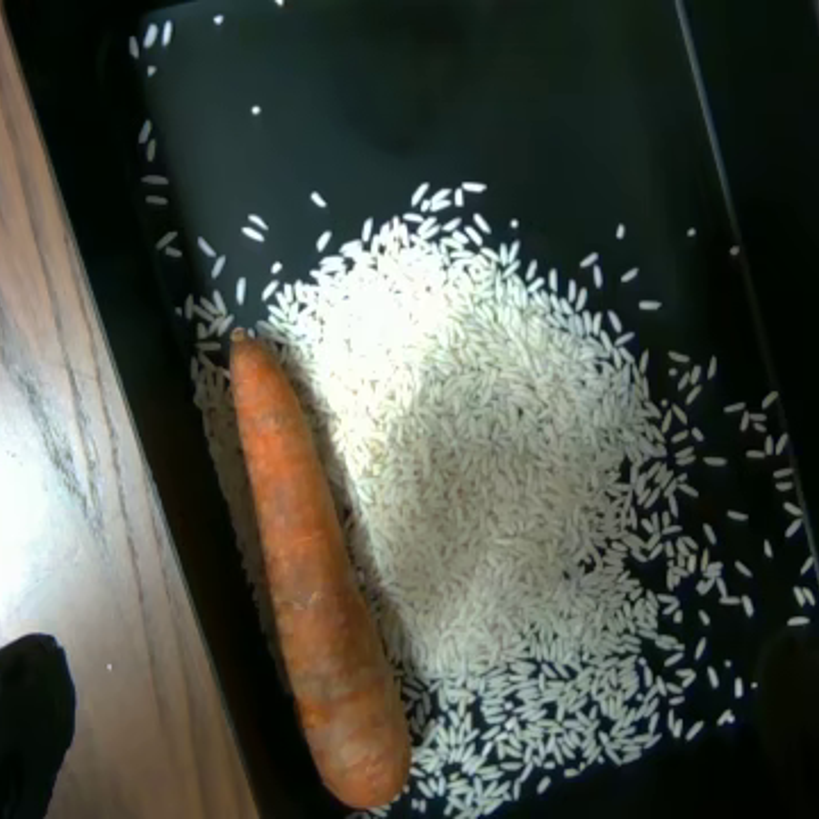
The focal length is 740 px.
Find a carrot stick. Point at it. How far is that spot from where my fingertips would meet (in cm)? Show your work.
Where the fingertips would meet: at (401, 673), depth: about 9.5 cm
Carrot stick: at (349, 706), depth: about 18.7 cm
Ahead = object depth - fingertip depth = 18.7 - 9.5 = 9.2 cm
Right of the fingertips: about -1.4 cm
Down from the fingertips: about 4.1 cm
Total distance = sqrt(ahead^2 + right^2 + down^2) = sqrt(9.2^2 + (-1.4)^2 + 4.1^2) = 10.2 cm
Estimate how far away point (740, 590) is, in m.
0.228
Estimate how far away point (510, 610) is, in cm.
21.7
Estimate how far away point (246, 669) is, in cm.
19.5
